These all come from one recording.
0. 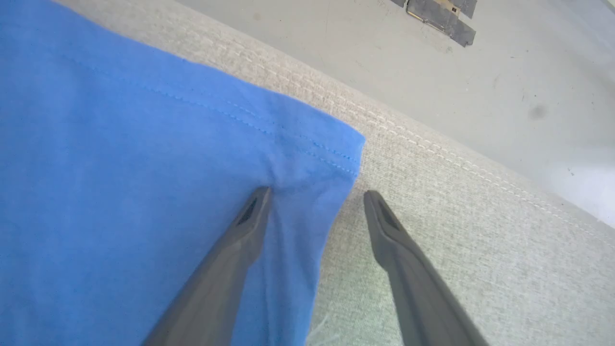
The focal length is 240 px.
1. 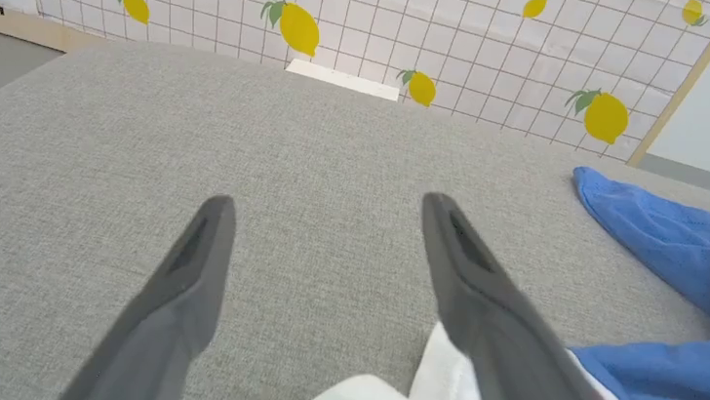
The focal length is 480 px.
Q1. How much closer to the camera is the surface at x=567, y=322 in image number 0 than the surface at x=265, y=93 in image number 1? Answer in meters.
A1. 0.232

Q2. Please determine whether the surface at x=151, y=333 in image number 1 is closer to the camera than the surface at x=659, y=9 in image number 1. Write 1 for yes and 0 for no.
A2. 1

